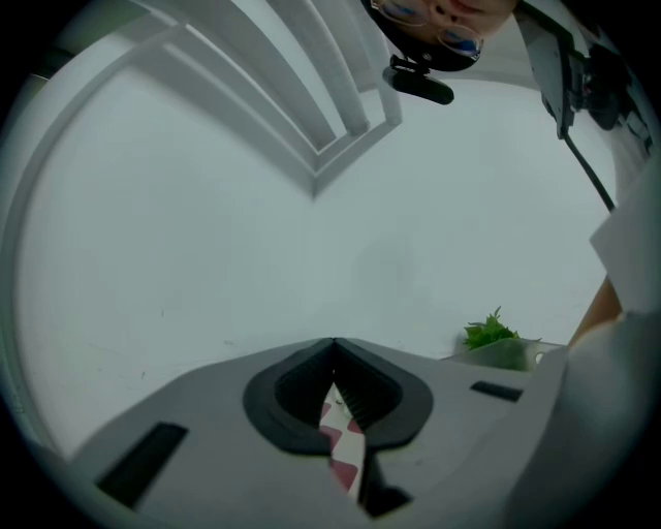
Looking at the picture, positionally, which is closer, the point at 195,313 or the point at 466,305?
the point at 195,313

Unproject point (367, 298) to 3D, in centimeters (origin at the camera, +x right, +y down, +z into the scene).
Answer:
(13.9, 13.7, 60.9)

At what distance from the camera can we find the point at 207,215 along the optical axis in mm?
329

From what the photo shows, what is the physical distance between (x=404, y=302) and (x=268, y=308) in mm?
494

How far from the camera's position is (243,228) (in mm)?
432

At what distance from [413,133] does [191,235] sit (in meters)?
0.996

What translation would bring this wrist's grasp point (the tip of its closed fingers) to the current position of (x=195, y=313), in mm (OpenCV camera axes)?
(-339, 66, 186)

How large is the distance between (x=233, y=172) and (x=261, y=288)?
38.4cm

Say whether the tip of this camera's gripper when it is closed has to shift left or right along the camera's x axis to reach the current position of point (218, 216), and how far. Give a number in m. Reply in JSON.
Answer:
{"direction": "left", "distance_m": 0.318}

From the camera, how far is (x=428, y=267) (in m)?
0.521

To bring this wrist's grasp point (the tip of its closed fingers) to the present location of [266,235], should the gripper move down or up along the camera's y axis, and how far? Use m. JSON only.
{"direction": "up", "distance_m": 0.156}

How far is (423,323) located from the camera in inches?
19.66

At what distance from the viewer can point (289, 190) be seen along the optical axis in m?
0.627

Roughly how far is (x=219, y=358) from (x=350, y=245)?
615 millimetres

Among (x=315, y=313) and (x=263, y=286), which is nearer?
(x=263, y=286)

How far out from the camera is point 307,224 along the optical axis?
0.740 meters

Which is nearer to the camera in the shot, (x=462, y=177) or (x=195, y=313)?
(x=195, y=313)

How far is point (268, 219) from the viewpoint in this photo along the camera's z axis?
1.715 feet

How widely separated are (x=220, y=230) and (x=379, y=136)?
86.5cm

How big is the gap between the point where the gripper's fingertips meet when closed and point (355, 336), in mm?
558

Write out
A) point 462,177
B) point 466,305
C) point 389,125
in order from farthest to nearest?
point 389,125 → point 462,177 → point 466,305

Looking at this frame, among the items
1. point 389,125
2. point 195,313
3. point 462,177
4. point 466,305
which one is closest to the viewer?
point 195,313

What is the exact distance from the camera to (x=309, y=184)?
0.764 m

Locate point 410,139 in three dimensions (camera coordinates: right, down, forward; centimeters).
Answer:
(38.5, -61.4, 60.0)

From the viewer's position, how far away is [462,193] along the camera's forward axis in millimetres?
484

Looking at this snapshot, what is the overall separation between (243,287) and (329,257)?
1.285ft

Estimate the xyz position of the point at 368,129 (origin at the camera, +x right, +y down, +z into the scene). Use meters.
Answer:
(0.201, -0.761, 0.708)
